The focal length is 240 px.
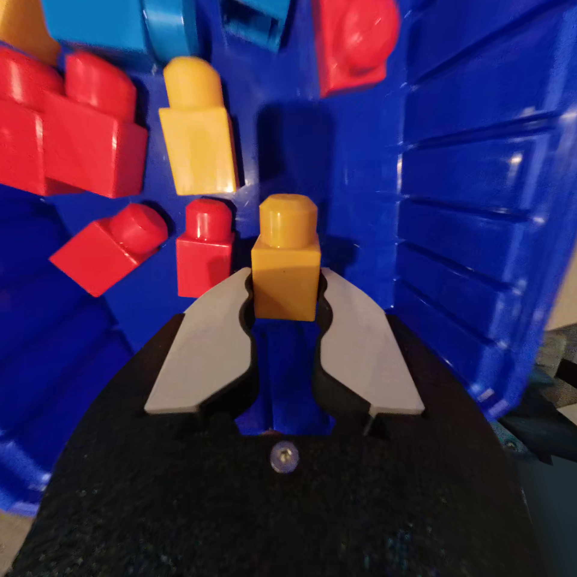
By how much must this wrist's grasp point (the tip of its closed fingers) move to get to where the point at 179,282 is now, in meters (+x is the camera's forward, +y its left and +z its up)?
(0.009, 0.068, -0.006)

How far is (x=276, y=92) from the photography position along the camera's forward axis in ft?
0.472

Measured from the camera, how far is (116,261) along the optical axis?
14.2cm

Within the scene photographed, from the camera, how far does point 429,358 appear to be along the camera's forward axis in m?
0.075

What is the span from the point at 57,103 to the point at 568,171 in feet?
0.689

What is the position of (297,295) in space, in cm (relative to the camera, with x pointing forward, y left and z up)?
(11.7, -0.5, -0.4)

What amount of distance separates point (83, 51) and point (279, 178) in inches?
4.20

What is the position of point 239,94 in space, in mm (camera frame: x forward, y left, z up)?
(142, 29, 114)

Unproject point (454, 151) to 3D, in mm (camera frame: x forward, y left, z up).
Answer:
(125, -85, 71)

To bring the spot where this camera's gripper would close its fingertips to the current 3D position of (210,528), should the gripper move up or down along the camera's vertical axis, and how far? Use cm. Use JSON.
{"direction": "down", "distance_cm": 4.9}

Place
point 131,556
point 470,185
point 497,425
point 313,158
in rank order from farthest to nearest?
point 497,425 → point 313,158 → point 470,185 → point 131,556

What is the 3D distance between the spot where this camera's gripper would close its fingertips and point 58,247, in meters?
0.149

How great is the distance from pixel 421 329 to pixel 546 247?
9.6 cm

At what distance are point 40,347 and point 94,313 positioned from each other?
0.042 metres

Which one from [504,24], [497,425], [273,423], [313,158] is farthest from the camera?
[497,425]

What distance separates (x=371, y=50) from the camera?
111 mm

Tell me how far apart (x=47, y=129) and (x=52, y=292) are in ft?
0.301

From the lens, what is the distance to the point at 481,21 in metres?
0.099

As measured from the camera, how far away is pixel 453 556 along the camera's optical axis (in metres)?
0.038

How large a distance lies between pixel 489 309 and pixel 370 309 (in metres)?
0.074

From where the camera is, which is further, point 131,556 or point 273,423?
point 273,423

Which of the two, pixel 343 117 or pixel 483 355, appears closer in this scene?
pixel 483 355

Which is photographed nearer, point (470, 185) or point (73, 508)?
point (73, 508)

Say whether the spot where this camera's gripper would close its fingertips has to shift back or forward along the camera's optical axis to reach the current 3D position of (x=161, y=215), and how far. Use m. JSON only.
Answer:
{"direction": "forward", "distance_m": 0.022}

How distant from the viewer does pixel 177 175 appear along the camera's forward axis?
4.96 inches

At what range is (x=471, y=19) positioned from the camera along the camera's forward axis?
0.335 ft

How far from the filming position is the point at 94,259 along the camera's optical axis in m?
0.141
